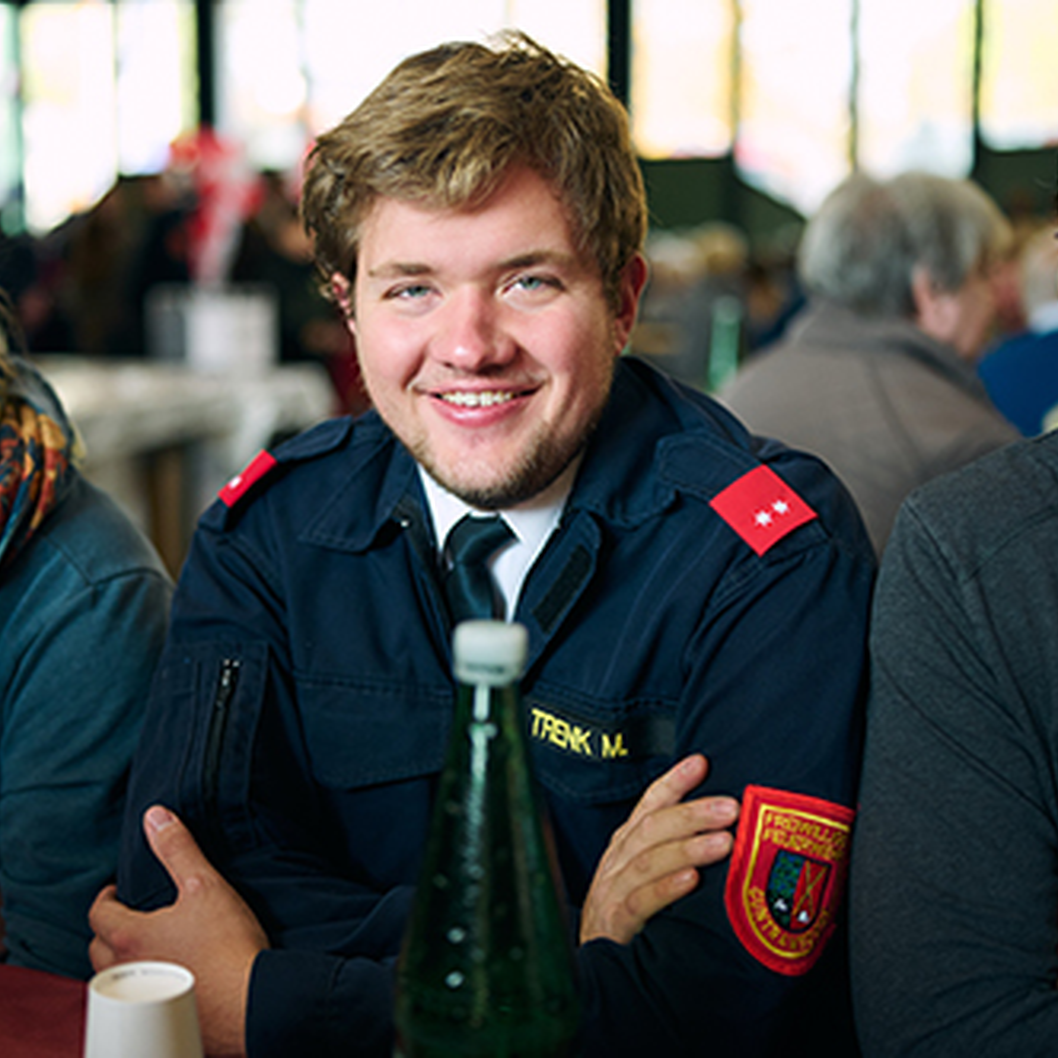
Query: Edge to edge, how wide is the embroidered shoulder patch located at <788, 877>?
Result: 2.4 inches
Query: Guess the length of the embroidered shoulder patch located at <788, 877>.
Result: 3.8 inches
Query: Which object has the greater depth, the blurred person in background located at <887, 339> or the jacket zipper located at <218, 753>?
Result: the blurred person in background
